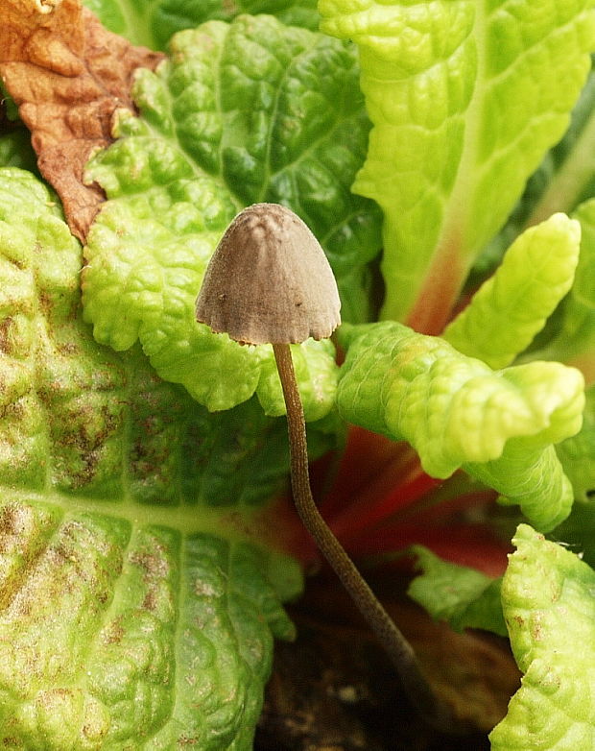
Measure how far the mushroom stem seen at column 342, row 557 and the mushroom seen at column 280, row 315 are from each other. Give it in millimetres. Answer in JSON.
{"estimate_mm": 53}

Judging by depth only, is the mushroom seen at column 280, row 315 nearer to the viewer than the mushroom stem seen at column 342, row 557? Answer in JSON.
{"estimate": true}

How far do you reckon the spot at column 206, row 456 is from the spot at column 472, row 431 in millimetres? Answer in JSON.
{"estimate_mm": 68}

